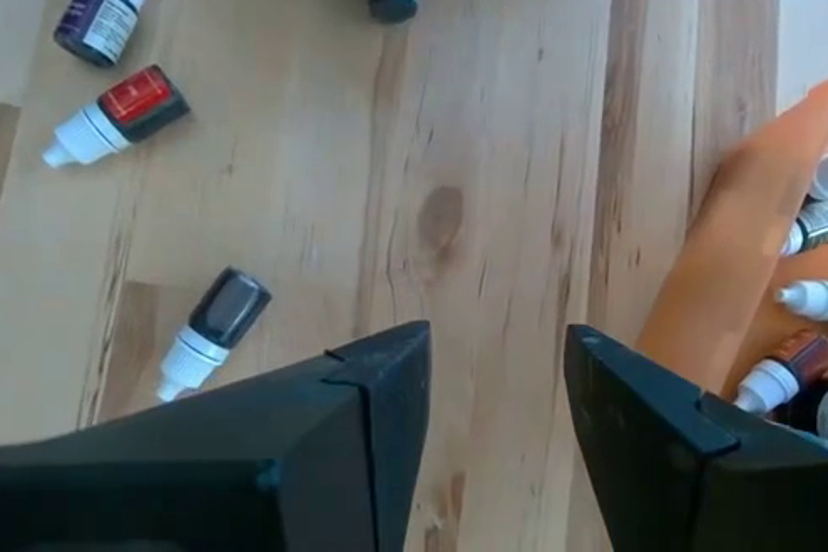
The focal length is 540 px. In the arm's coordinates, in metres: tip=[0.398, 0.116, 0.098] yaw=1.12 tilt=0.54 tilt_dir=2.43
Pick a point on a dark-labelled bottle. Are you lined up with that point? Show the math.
Dark-labelled bottle: at (211, 333)
Spot straight below the gripper: (442, 342)
Offset right in the picture: about -0.080 m
Offset up in the picture: about 0.002 m
Picture right, in the arm's axes = (cos(yaw), sin(yaw)) = (cos(1.12), sin(1.12)) = (0.436, 0.900)
Picture up, in the arm's axes = (-sin(yaw), cos(yaw)) = (-0.900, 0.436)
Move = offset right * picture right + offset up * picture up = -0.080 * (0.436, 0.900) + 0.002 * (-0.900, 0.436) = (-0.037, -0.071) m
Target = tip + move = (0.398, 0.116) + (-0.037, -0.071) = (0.361, 0.045) m
Length of the move = sqrt((-0.037)^2 + (-0.071)^2) = 0.080 m
Lined up (within 0.02 m)? 0.080 >= 0.02, so no
